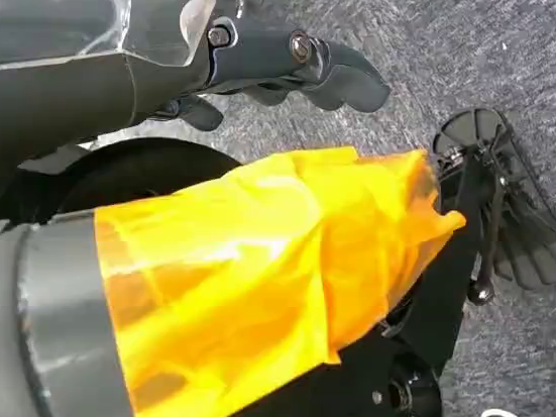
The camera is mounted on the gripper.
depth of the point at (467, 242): 0.40 meters
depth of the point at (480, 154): 0.55 meters
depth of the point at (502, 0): 0.54 meters
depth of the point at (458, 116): 0.59 meters
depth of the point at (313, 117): 0.79 meters
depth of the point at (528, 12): 0.52 meters
